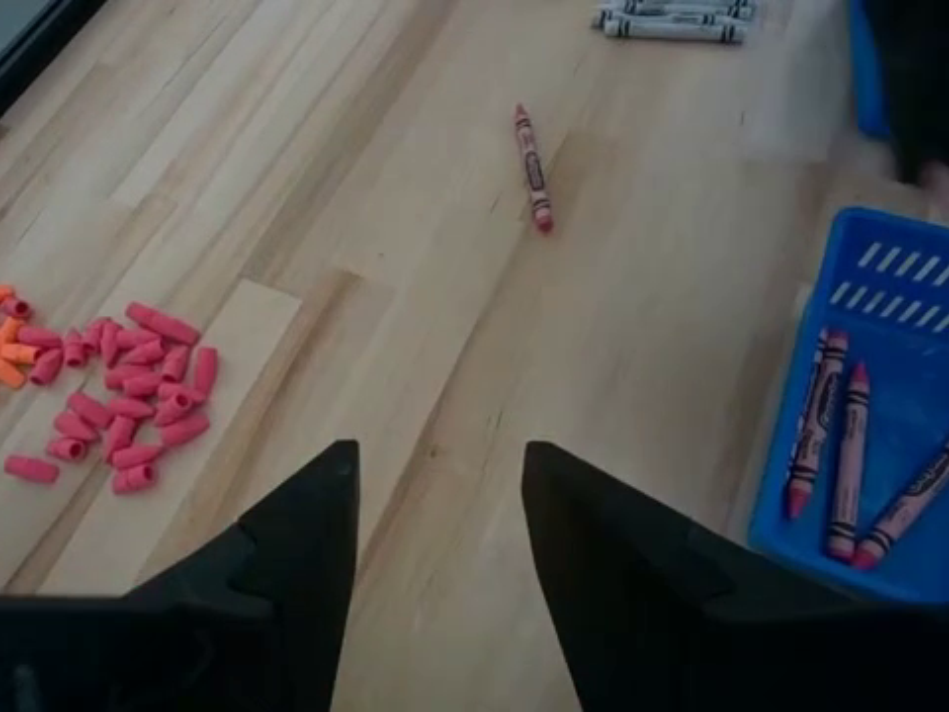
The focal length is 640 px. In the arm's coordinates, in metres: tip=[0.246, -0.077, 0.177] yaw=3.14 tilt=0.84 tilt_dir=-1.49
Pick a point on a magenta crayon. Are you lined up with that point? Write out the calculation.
Magenta crayon: at (934, 477)
Going straight down, the gripper lands at: (455, 612)
Error right in the picture ≈ 0.199 m
Error up in the picture ≈ 0.045 m
Picture right, in the arm's axes = (cos(yaw), sin(yaw)) = (cos(3.14), sin(3.14)) = (-1.000, 0.002)
Picture up, in the arm's axes = (-sin(yaw), cos(yaw)) = (-0.002, -1.000)
Move = error right × picture right + error up × picture up = 0.199 × (-1.000, 0.002) + 0.045 × (-0.002, -1.000) = (-0.199, -0.045) m
Target = tip + move = (0.246, -0.077) + (-0.199, -0.045) = (0.047, -0.122) m
Length of the move = √((-0.199)² + (-0.045)²) = 0.204 m
Lined up (within 0.02 m)? 0.204 ≥ 0.02, so no
